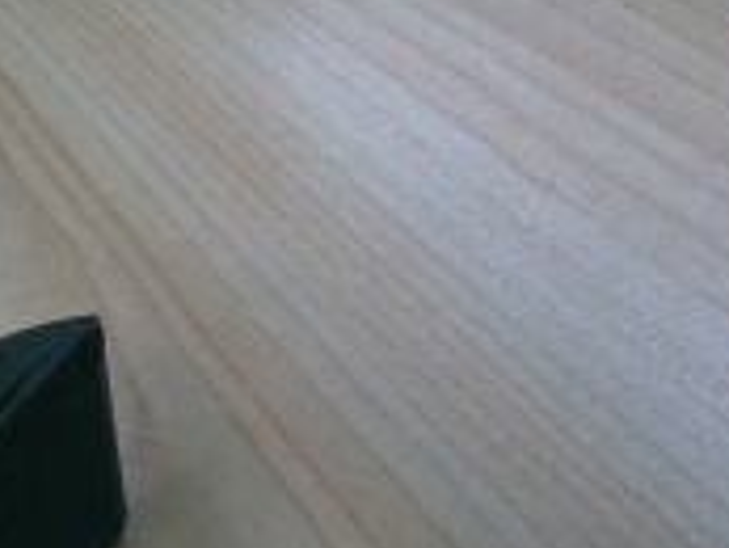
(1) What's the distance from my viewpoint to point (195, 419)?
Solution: It's roughly 4.0in from the lens.
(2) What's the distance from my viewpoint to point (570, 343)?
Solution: It's roughly 4.0in from the lens.
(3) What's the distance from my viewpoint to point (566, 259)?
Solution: It's roughly 4.2in from the lens.
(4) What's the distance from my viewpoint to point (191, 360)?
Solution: It's roughly 4.2in from the lens.
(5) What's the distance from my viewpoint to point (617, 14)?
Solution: It's roughly 4.8in from the lens.
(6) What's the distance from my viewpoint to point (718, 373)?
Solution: It's roughly 3.8in from the lens.
